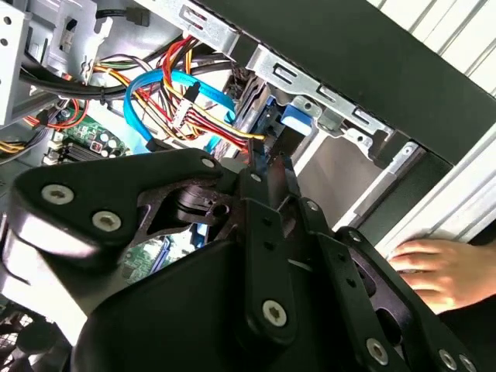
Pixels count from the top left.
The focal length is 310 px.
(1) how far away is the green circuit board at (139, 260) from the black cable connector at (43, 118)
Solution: 21.4 centimetres
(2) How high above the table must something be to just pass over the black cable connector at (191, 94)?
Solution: 16.6 centimetres
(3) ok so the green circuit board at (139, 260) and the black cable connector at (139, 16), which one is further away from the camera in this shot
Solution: The green circuit board
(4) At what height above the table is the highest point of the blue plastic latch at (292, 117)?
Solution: 16.5 centimetres
